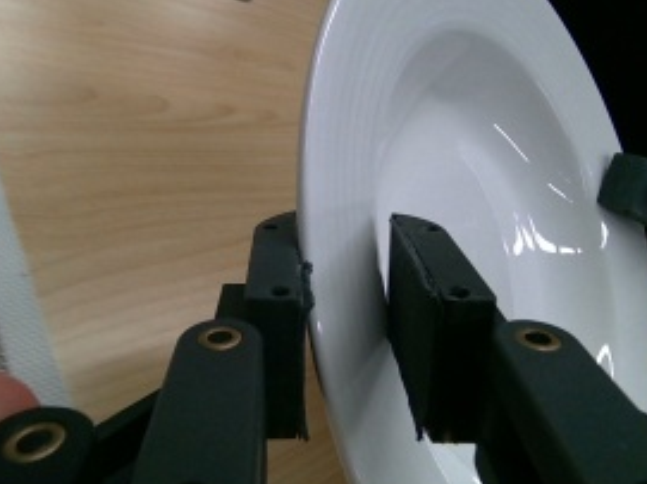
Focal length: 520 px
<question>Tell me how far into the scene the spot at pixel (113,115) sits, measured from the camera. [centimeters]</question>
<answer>25.9 cm</answer>
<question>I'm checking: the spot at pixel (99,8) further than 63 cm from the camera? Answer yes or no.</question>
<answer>No</answer>
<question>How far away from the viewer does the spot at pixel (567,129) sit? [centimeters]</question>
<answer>19.9 cm</answer>
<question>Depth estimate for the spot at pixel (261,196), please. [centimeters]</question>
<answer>29.6 cm</answer>
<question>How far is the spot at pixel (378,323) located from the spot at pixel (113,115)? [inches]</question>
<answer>8.5 in</answer>
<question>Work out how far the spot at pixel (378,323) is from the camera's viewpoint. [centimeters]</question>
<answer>9.6 cm</answer>
